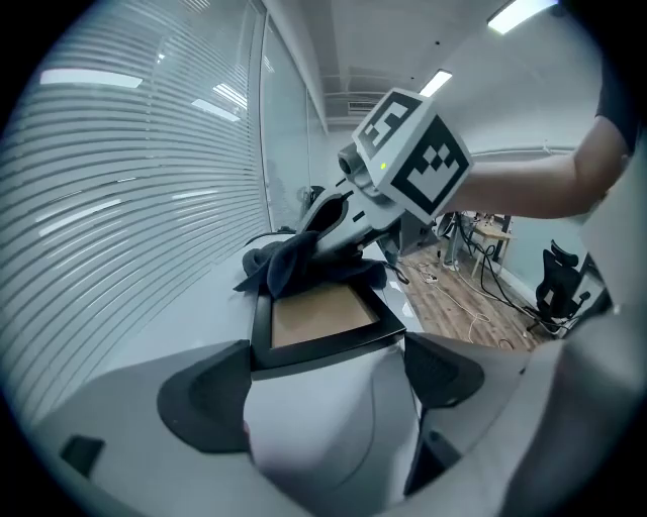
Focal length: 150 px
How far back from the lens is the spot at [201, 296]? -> Approximately 16.8 cm.
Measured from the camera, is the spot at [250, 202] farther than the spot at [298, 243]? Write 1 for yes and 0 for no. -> 1
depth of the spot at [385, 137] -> Approximately 8.0 cm.
